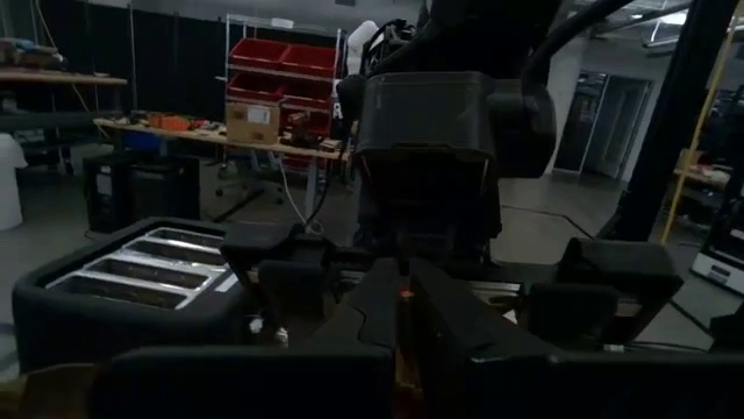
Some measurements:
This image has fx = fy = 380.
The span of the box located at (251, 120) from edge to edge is 37 centimeters.
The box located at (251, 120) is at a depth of 273 centimeters.
